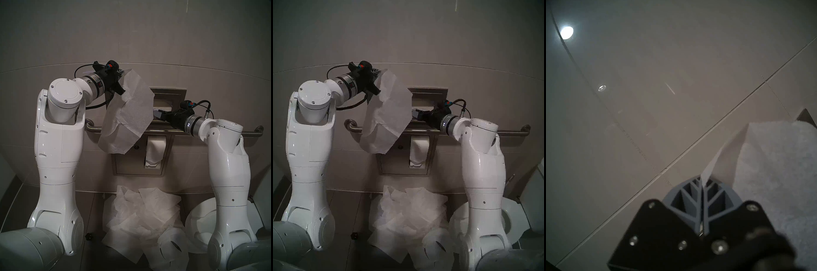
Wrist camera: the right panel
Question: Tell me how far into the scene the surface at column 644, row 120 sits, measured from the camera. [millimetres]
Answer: Roughly 237mm.

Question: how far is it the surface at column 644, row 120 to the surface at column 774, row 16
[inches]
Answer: Roughly 19.4in.

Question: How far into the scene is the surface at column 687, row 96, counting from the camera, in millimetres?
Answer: Roughly 255mm.

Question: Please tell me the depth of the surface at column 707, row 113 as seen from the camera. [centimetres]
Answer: Roughly 25.7cm.

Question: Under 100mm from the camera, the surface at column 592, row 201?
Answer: No.

